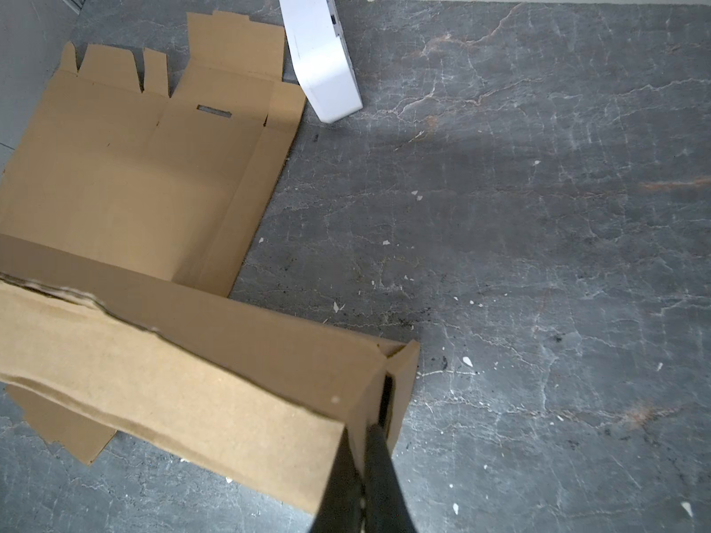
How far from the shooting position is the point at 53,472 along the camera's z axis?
34.3cm

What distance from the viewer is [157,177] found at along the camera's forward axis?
0.388 m

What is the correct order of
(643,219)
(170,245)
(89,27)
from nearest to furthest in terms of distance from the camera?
(643,219) < (170,245) < (89,27)

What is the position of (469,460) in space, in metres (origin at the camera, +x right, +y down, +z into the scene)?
(0.091, 0.145, 0.234)

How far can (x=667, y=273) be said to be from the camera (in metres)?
0.222

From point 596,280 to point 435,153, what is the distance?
17.3 centimetres

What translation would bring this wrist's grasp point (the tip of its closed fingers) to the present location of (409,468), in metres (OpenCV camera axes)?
(0.043, 0.106, 0.151)

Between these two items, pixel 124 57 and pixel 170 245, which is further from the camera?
pixel 124 57

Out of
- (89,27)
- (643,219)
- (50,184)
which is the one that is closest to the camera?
(643,219)

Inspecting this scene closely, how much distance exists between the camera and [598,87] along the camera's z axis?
0.860 feet

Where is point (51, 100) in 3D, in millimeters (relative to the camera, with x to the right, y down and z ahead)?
(-477, -246, 486)

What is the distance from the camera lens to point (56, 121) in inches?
18.60

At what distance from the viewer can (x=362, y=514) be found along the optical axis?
66 millimetres

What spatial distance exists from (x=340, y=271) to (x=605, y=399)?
235mm

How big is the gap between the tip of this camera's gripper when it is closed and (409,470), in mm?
190

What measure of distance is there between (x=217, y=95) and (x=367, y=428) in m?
0.429

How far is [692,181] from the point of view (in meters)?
0.229

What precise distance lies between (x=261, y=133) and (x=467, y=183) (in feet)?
0.783

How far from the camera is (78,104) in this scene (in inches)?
18.29

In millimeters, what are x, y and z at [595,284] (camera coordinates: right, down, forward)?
(193, 14, 234)

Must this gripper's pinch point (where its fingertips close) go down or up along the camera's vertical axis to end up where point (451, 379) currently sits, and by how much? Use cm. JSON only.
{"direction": "down", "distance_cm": 3.9}

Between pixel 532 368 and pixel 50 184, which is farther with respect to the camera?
pixel 50 184

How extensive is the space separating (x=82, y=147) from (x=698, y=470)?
732 millimetres

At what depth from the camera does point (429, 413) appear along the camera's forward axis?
9.80 inches

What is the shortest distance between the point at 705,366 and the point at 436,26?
36.7 centimetres

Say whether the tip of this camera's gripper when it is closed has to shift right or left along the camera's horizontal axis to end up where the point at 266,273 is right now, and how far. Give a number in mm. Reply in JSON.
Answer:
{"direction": "left", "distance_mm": 95}
